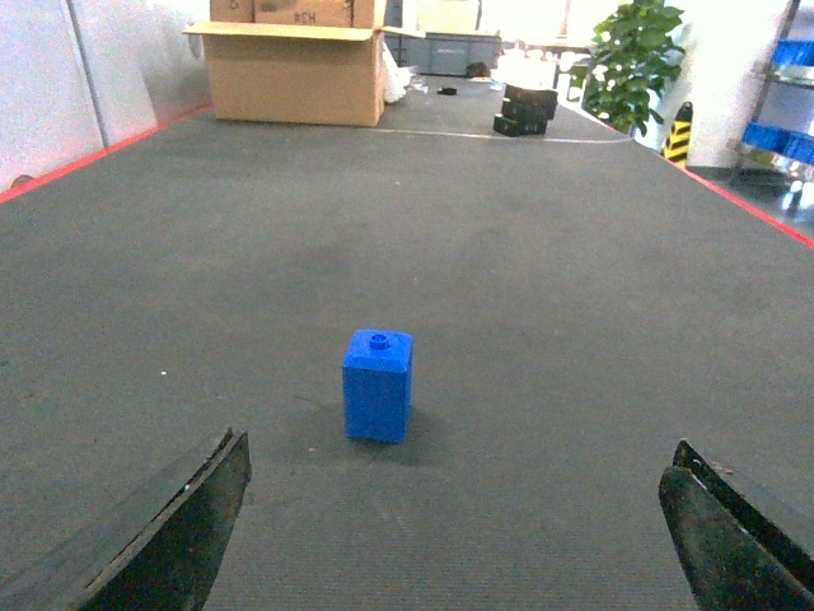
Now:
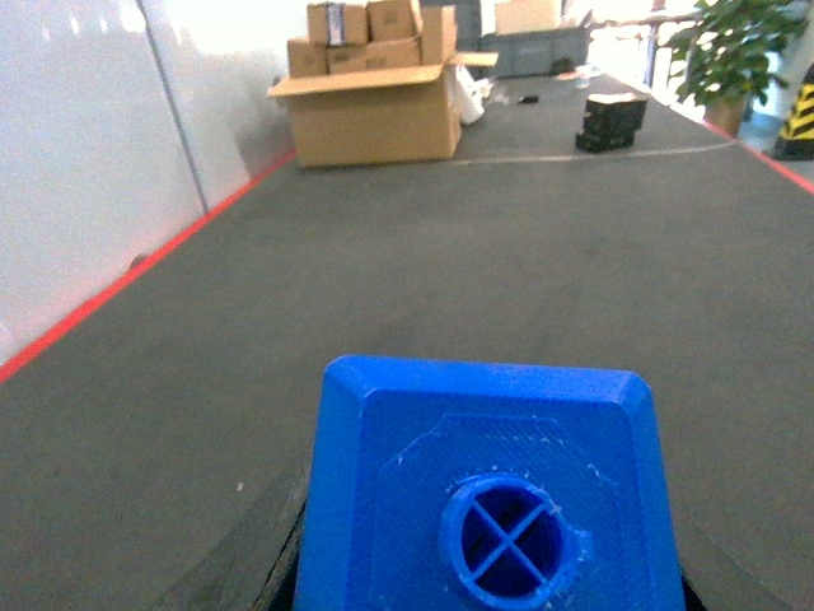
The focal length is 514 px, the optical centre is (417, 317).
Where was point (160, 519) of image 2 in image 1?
[66, 400]
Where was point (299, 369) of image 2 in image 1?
[225, 278]
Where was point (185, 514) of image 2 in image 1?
[97, 396]
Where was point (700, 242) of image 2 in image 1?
[608, 205]
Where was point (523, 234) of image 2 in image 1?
[449, 188]
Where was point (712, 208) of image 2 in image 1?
[617, 182]
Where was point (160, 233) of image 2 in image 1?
[50, 158]
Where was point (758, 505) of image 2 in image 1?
[674, 384]
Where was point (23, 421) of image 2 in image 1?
out of view
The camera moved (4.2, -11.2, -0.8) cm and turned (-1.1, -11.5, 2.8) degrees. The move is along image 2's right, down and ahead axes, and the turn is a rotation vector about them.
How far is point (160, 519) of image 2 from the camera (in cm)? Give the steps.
Same point in image 1: (66, 400)
Lens distortion: small
Without the rotation = (66, 400) rotated by (1.1, 11.5, -2.8) degrees = (205, 395)
Shift in y = 395 - 519 = -124 px
Pixels from centre = 395 - 317 = 78 px
Depth = (focal length * move down - pixels from centre * move ahead) / shift = (514 * (-11.2) - 78 * (-0.8)) / (-124) = (-5756.8 - (-62.4)) / (-124) = -5694.4 / (-124) = 45.9 cm
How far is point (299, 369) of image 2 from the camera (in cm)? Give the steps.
Same point in image 1: (225, 278)
Lens distortion: small
Without the rotation = (225, 278) rotated by (1.1, 11.5, -2.8) degrees = (334, 277)
Shift in y = 277 - 369 = -92 px
Pixels from centre = 277 - 317 = -40 px
Depth = (focal length * move down - pixels from centre * move ahead) / shift = (514 * (-11.2) - (-40) * (-0.8)) / (-92) = (-5756.8 - 32) / (-92) = -5788.8 / (-92) = 62.9 cm
